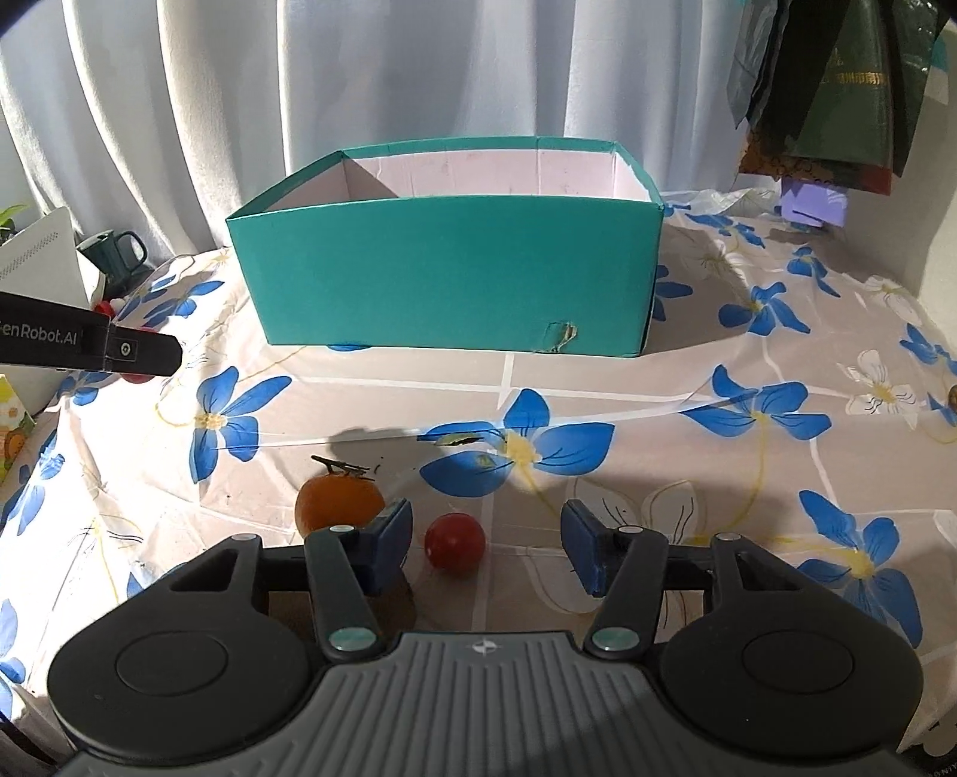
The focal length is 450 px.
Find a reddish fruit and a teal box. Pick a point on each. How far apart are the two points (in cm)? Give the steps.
Reddish fruit: at (453, 538), depth ≈ 17.9 cm
Teal box: at (486, 244), depth ≈ 24.6 cm
Gap in the image plane ≈ 14.8 cm
Depth gap = 24.6 − 17.9 = 6.7 cm
Total distance = √(gap in the image plane² + depth gap²) = √(14.8² + 6.7²) = 16.2 cm
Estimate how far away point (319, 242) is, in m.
0.256
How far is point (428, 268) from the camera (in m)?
0.262
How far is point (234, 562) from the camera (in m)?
0.076
